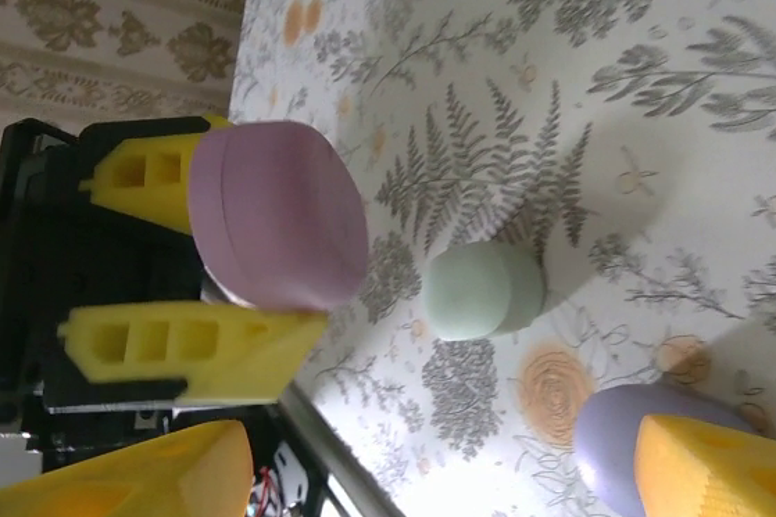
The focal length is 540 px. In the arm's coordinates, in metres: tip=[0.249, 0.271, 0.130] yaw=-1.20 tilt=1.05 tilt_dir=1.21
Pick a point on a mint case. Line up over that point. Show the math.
Mint case: pixel (482, 295)
Where the gripper would land: (748, 391)
Error right in the image ≈ -0.087 m
Error up in the image ≈ 0.035 m
Image right, in the arm's axes = (cos(yaw), sin(yaw)) = (cos(-1.20), sin(-1.20)) = (0.362, -0.932)
Image up, in the arm's axes = (-sin(yaw), cos(yaw)) = (0.932, 0.362)
Move = error right × image right + error up × image up = -0.087 × (0.362, -0.932) + 0.035 × (0.932, 0.362) = (0.001, 0.094) m
Goal = tip + move = (0.249, 0.271) + (0.001, 0.094) = (0.250, 0.365) m
Length of the move = √(0.001² + 0.094²) = 0.094 m
Already lined up (within 0.02 m)? 0.094 ≥ 0.02, so no
